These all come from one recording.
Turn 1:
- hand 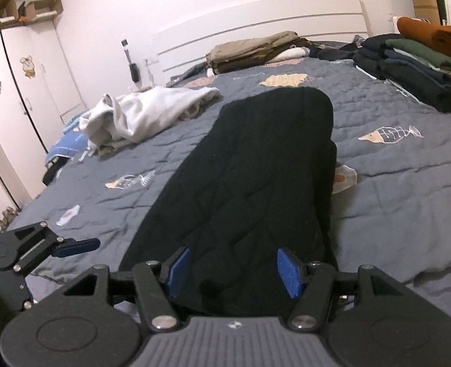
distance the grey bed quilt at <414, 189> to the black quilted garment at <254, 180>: 0.214 meters
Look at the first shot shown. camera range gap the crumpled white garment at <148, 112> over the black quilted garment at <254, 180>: 0.461 meters
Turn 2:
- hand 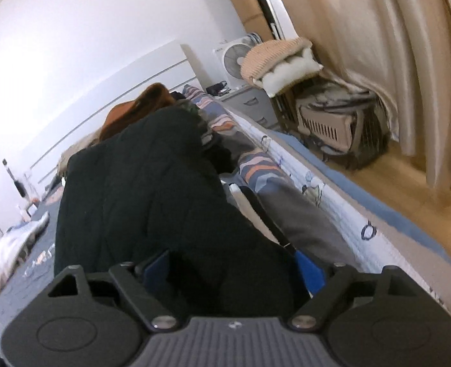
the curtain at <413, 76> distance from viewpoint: 0.524 meters
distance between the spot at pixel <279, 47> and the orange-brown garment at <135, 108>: 1.026 meters
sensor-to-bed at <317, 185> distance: 0.327 meters
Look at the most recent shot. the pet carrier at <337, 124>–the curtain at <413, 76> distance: 0.417 meters
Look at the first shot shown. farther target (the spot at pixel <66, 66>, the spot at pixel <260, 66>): the spot at pixel <66, 66>
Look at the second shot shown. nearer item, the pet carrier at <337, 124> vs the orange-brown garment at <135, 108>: the orange-brown garment
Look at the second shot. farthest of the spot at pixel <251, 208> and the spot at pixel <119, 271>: the spot at pixel <251, 208>
